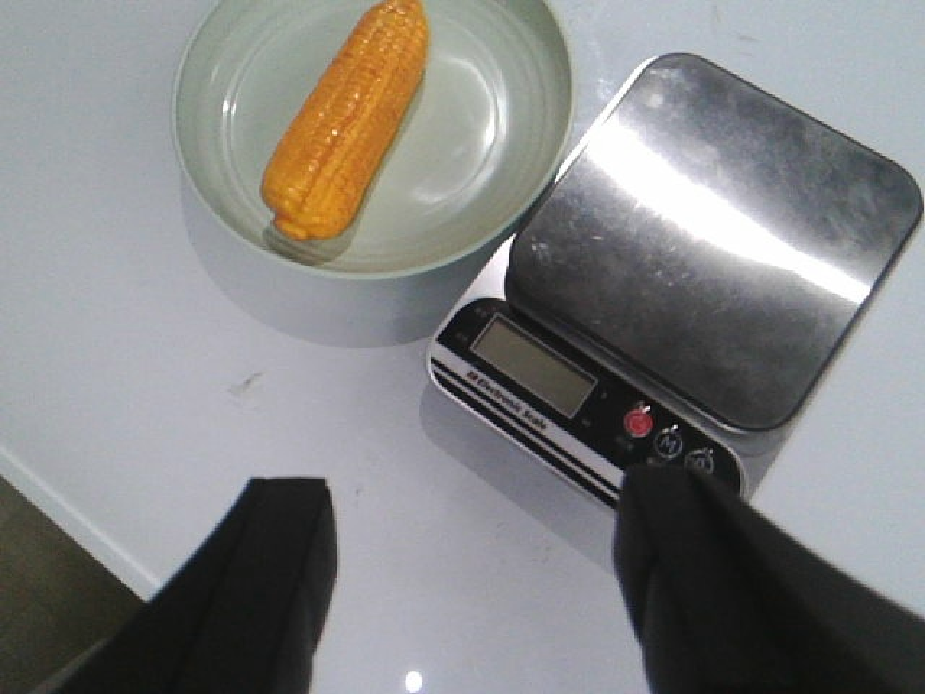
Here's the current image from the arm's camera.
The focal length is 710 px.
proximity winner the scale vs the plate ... the scale
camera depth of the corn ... 324 mm
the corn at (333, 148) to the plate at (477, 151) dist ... 79 mm
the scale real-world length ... 196 mm
